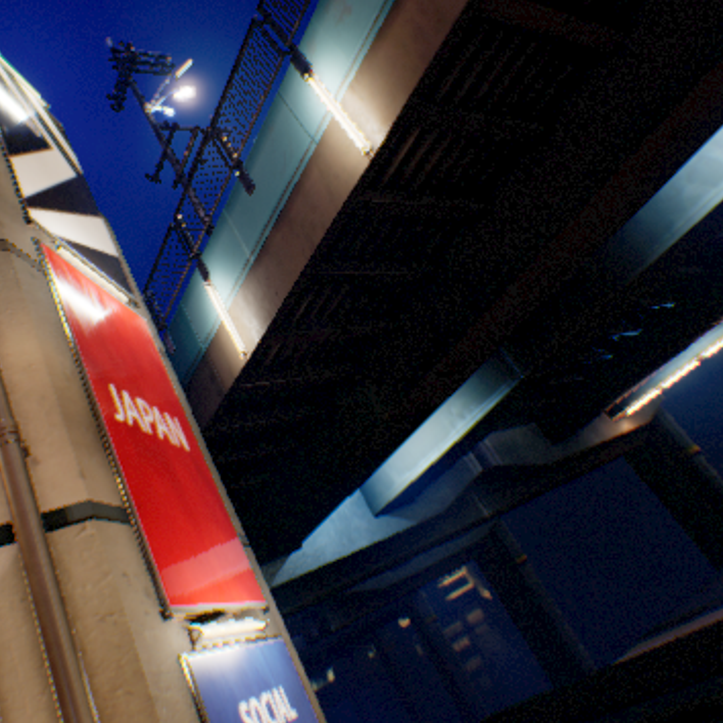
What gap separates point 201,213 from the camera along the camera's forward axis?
14337 mm

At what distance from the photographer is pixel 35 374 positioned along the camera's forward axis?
5.73 meters

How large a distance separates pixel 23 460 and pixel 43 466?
17.1 inches

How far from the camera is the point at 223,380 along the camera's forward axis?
13.5 metres

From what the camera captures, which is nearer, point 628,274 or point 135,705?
point 135,705

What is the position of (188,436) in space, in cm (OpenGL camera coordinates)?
(-230, -93, -856)

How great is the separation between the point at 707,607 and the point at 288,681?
22336 mm

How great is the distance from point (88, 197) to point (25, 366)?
548 centimetres

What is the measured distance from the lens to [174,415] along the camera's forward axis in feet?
27.7

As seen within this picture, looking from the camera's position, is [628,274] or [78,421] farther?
[628,274]

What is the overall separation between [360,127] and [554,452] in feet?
82.3

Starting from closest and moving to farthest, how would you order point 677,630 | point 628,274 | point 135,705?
point 135,705 → point 628,274 → point 677,630

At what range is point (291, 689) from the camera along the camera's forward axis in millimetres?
7337

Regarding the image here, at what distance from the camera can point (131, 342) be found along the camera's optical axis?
834 cm

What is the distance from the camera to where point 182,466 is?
772 centimetres

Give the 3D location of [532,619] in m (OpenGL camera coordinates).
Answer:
(10.82, -16.55, -47.36)

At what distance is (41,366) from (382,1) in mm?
6674

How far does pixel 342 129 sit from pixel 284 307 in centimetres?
346

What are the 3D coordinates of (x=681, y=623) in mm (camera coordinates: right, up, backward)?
(10710, -8700, -25187)

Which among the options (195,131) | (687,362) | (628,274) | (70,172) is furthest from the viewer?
(687,362)

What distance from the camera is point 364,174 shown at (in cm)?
962

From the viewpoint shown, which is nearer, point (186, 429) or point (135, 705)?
point (135, 705)

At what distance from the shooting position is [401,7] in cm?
847
